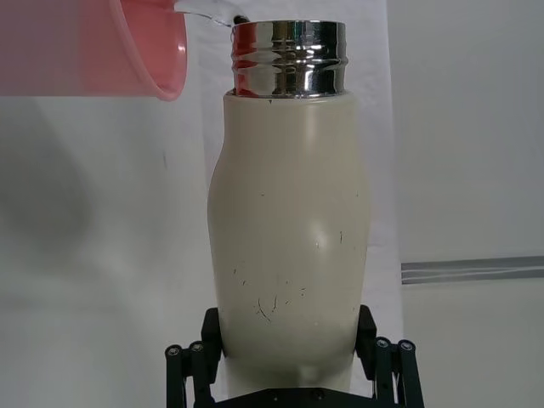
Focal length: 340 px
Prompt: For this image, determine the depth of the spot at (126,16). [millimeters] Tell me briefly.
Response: Looks like 139 millimetres.

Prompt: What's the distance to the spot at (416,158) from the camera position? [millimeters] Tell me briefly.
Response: That's 685 millimetres.

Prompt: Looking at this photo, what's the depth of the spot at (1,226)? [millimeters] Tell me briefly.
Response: 147 millimetres from the camera.

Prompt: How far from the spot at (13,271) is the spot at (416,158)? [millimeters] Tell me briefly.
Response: About 686 millimetres apart.

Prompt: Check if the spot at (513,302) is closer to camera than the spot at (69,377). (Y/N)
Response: N.

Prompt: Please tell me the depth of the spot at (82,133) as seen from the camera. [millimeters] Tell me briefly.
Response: It's roughly 210 millimetres from the lens.

